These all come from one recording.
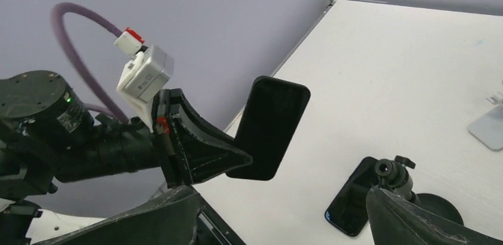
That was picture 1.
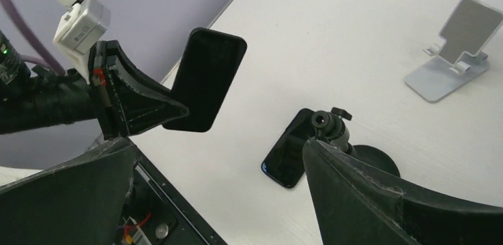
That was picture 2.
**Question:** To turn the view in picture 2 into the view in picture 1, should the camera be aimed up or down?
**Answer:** up

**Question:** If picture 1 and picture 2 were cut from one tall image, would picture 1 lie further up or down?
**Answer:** up

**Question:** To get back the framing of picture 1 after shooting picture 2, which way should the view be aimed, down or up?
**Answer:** up

